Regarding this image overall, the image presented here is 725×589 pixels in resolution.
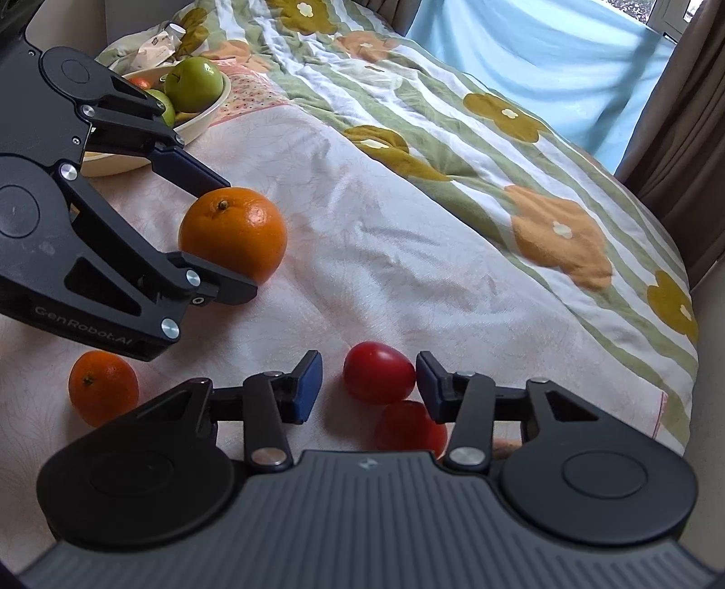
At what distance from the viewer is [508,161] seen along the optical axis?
0.70m

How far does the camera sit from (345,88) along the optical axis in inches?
30.75

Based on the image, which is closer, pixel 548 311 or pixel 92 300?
pixel 92 300

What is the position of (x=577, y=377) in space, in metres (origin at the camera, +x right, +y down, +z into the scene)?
(0.142, 0.066, 0.188)

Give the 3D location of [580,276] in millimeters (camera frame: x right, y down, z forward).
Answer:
(395, -6, 533)

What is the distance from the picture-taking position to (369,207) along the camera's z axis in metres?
0.24

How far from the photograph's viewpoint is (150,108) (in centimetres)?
13.2

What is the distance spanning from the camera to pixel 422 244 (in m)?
0.23

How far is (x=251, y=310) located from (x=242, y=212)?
54 millimetres

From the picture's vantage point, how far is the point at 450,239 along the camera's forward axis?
0.24 m

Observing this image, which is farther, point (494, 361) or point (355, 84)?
point (355, 84)

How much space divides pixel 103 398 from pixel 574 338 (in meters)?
0.28

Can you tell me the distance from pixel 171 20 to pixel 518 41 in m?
1.36

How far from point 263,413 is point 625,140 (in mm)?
1498

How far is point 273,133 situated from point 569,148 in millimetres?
918

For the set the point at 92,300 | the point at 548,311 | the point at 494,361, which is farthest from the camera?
the point at 548,311

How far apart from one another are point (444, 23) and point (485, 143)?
38.16 inches

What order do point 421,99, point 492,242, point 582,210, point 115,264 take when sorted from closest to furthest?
point 115,264, point 492,242, point 582,210, point 421,99

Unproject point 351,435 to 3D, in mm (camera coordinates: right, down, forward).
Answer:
(-7, 74, 148)

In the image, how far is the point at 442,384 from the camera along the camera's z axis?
10.3cm

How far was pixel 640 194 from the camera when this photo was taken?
91.8 centimetres

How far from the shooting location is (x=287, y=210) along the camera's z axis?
22.0cm

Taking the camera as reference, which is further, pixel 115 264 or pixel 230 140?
pixel 230 140
